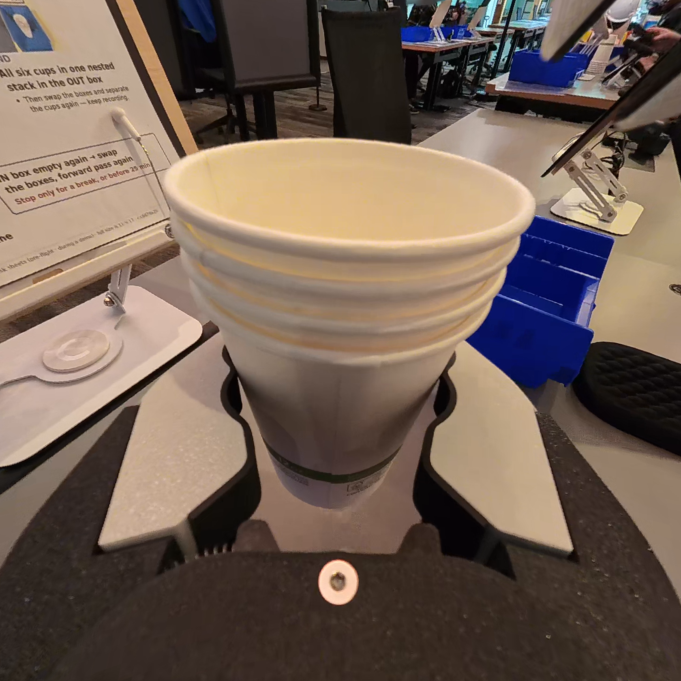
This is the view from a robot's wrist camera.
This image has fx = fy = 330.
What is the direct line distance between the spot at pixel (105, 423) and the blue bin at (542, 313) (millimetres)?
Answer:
~422 mm
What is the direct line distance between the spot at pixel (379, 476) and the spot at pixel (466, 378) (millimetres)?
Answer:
~60 mm
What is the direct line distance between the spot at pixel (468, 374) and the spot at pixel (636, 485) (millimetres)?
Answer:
~321 mm
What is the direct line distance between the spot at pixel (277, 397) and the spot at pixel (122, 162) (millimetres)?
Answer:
~290 mm
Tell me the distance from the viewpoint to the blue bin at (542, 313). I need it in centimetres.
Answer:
~29.9 cm
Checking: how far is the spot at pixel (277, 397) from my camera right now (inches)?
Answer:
~3.6 in
